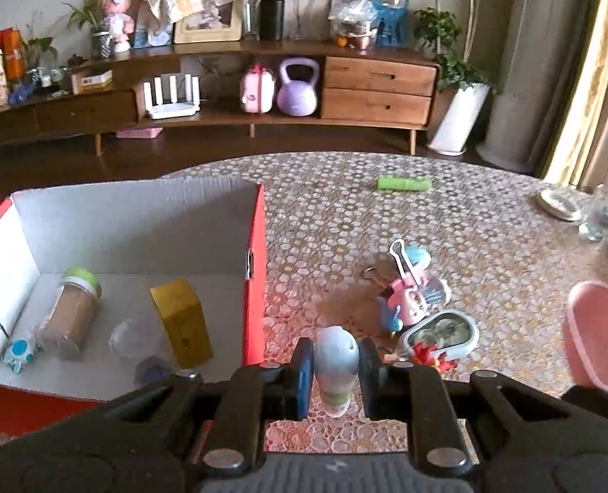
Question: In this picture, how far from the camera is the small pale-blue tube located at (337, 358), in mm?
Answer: It's 133mm away.

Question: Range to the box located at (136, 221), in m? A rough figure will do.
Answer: Estimated at 0.34m.

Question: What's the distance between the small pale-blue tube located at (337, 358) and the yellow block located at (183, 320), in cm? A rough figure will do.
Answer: About 16cm.

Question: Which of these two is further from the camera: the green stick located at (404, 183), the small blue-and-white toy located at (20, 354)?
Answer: The green stick is farther.

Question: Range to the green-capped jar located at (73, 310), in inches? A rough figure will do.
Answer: About 11in from the camera.

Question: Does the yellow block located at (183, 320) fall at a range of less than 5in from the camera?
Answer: No.

